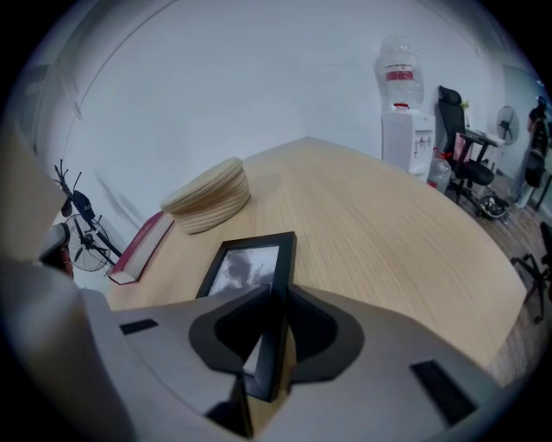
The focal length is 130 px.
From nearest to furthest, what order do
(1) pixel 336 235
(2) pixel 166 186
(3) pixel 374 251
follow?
(3) pixel 374 251 → (1) pixel 336 235 → (2) pixel 166 186

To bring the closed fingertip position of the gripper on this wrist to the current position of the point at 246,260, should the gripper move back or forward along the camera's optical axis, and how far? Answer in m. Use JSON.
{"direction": "forward", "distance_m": 0.036}

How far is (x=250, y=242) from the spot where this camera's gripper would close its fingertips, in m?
0.061

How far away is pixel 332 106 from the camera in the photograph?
0.631 meters

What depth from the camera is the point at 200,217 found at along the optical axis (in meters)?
0.240

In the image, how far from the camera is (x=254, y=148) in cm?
77.4

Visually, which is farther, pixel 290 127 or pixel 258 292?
pixel 290 127

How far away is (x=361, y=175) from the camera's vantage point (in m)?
0.228

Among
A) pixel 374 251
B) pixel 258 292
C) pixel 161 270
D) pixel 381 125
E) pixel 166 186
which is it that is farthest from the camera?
pixel 166 186

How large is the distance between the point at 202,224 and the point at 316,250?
229 mm

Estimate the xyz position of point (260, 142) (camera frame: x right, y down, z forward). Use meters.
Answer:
(-0.119, -0.506, 0.755)

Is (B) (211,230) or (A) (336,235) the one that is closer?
(A) (336,235)

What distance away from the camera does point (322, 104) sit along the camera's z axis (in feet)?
2.051

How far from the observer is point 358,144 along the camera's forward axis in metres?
0.788

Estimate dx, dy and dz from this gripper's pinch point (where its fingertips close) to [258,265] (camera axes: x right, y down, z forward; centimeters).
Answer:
(-1.5, -0.6, 2.8)

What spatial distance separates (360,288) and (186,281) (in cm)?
22.9

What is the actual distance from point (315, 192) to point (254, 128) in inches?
28.81

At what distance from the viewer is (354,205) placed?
0.578 ft

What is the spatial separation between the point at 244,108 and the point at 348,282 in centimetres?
92.7

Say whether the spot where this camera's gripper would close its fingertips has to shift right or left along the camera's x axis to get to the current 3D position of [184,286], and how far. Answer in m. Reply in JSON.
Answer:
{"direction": "left", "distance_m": 0.138}

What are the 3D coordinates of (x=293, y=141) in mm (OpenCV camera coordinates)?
(94, -507, 737)

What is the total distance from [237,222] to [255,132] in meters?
0.732

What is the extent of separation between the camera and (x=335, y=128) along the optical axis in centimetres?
71.9

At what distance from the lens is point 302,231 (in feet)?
0.563

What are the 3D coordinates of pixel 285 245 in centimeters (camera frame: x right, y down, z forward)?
(0.7, 2.6, 14.0)

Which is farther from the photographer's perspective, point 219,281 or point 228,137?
point 228,137

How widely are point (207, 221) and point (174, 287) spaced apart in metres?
0.138
